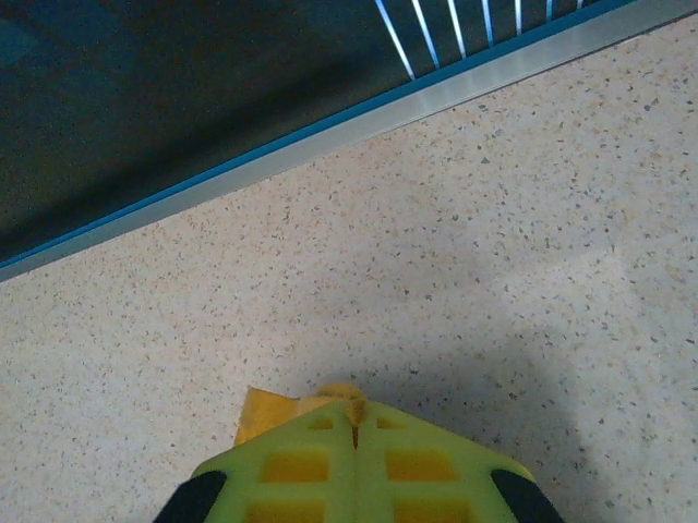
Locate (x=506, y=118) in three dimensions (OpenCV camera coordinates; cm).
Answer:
(9.7, -9.2, 26.4)

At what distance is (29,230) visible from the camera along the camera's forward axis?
0.415 meters

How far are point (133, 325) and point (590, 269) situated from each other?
34.1cm

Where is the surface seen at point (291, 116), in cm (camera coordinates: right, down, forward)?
(-4.4, -11.2, 31.8)

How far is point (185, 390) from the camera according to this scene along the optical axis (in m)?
0.325

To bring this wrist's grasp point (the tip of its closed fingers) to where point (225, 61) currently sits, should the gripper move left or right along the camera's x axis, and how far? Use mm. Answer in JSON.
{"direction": "left", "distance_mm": 77}

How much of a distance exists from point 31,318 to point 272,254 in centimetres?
27.6

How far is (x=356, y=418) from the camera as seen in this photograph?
0.080 m

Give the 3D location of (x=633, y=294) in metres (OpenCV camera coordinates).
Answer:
(0.149, 0.015, 0.224)

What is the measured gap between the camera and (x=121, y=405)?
0.348 metres

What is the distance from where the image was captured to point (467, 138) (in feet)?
0.889

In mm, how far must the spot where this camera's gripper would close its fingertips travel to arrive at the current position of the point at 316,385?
198

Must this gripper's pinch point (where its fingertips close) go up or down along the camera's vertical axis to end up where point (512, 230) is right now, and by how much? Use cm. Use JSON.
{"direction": "up", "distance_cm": 5.6}

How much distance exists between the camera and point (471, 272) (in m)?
0.258

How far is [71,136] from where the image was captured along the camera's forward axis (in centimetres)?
29.4

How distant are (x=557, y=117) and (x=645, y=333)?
13.1 centimetres

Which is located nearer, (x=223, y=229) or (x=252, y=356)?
(x=252, y=356)

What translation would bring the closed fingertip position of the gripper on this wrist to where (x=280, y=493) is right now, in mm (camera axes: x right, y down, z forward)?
(-11, -2, -33)

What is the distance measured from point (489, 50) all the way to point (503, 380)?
0.694ft

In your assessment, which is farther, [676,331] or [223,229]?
[223,229]

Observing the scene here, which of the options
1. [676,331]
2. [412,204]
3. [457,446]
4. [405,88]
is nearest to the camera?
[457,446]

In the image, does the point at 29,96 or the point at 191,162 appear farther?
the point at 191,162

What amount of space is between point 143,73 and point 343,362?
216mm

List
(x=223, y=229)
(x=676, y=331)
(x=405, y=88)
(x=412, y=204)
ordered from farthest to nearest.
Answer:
(x=223, y=229), (x=405, y=88), (x=412, y=204), (x=676, y=331)

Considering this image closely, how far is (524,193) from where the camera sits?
0.829 ft

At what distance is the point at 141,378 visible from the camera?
34.4 cm

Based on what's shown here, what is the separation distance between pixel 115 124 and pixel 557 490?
13.94 inches
